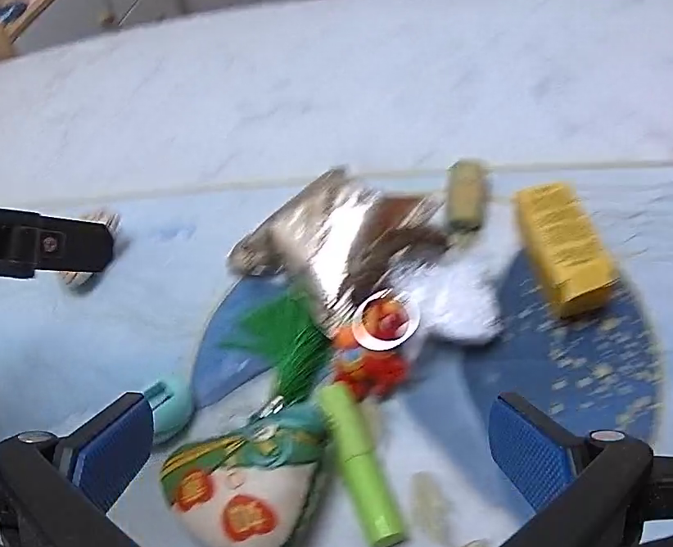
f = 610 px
| distance the spot at pixel (x=631, y=168) to the spot at pixel (x=19, y=35) (cm) | 79 |
| depth of the spot at pixel (x=620, y=73) (cm) | 43 |
| the spot at pixel (x=543, y=61) camera range (cm) | 46 |
| distance from camera to the spot at pixel (x=461, y=99) (cm) | 44 |
| the spot at pixel (x=631, y=168) depth (cm) | 36 |
| the spot at pixel (x=613, y=152) camera depth (cm) | 38 |
